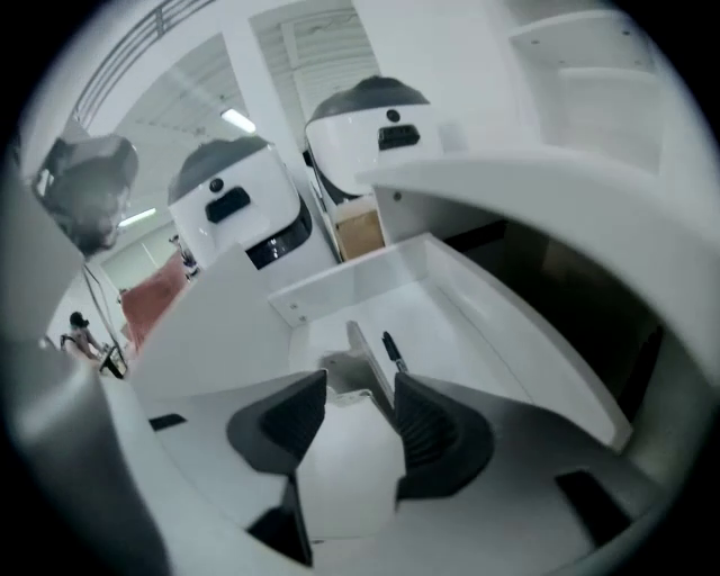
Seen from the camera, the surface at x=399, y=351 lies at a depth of 8.7 in.
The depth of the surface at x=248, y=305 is 8.5 in.
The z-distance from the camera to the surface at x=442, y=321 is 9.2 in.
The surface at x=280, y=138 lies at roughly 34.0 in from the camera.
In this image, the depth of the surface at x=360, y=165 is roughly 19.9 in.
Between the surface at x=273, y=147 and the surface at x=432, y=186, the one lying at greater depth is the surface at x=273, y=147.
